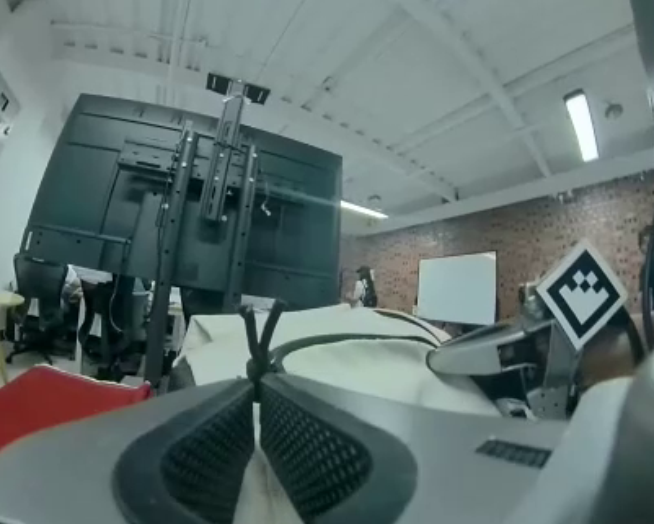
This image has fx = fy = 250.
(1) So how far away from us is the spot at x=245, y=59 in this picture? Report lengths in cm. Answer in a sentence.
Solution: The z-distance from the camera to the spot at x=245, y=59 is 206.8 cm.
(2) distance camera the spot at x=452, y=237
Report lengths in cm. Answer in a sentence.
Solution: The spot at x=452, y=237 appears at a camera distance of 506.7 cm.
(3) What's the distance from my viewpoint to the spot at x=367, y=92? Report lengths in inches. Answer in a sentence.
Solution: The spot at x=367, y=92 is at a depth of 104.6 in.
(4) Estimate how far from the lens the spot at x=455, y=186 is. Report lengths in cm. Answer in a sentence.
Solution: The camera is separated from the spot at x=455, y=186 by 496.0 cm.
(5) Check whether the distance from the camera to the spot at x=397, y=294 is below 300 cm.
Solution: no
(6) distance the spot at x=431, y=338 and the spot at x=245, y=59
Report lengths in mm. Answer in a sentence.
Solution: In the real scene, the spot at x=431, y=338 and the spot at x=245, y=59 are separated by 2992 mm, point to point.
